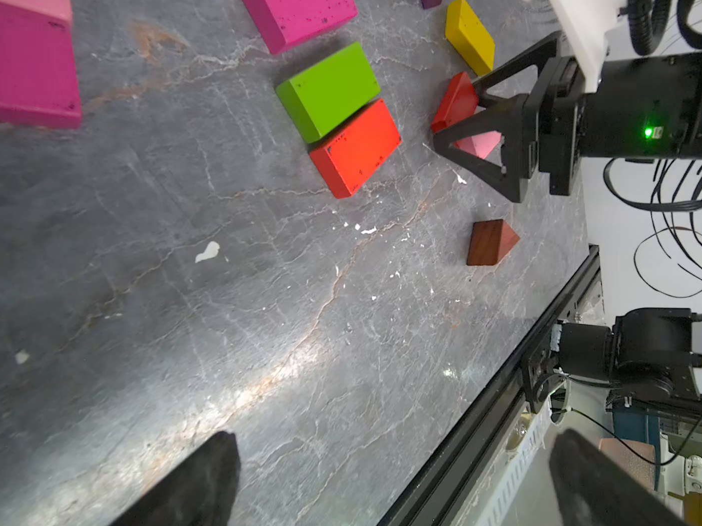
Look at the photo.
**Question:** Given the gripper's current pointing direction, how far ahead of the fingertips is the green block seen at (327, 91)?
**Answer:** 13.5 cm

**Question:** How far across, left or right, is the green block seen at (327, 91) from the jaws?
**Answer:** left 3.5 cm

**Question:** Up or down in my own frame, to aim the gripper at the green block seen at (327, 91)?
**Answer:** up

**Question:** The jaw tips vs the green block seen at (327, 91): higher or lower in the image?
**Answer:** lower

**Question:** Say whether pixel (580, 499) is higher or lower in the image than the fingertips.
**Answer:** lower

